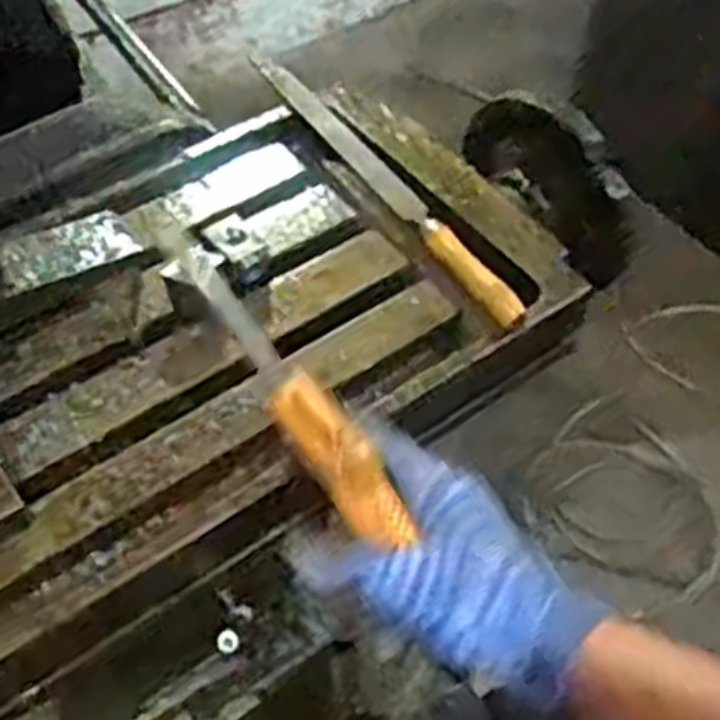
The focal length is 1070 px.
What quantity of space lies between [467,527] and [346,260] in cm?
20.9

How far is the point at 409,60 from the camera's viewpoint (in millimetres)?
2332

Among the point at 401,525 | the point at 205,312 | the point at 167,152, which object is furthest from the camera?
the point at 167,152

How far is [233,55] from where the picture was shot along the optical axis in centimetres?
210.4

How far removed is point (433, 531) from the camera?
44.7 cm

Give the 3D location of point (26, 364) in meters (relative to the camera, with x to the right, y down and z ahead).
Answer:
(-0.176, 0.002, 0.564)

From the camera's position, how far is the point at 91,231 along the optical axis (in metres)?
0.583

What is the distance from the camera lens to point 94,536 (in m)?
0.524

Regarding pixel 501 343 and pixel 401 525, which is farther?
pixel 501 343

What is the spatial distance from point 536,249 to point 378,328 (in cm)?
11.8

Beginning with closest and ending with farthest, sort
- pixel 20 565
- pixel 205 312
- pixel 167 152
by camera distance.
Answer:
pixel 20 565 → pixel 205 312 → pixel 167 152

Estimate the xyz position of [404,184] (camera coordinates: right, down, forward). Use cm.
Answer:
(2.8, -10.9, 66.3)

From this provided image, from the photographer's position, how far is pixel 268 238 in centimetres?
61.0

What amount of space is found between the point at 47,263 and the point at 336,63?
70.73 inches

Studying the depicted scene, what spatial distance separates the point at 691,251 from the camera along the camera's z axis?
56.00 inches

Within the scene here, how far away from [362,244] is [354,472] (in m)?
0.229

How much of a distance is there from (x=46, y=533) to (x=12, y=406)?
77 mm

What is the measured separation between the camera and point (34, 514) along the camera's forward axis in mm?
511

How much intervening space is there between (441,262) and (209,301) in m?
0.139

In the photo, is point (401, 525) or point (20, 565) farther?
point (20, 565)

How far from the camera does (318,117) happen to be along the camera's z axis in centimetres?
70.3

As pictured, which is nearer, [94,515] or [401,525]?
[401,525]

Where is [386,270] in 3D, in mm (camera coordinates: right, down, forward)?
(16, -53, 625)
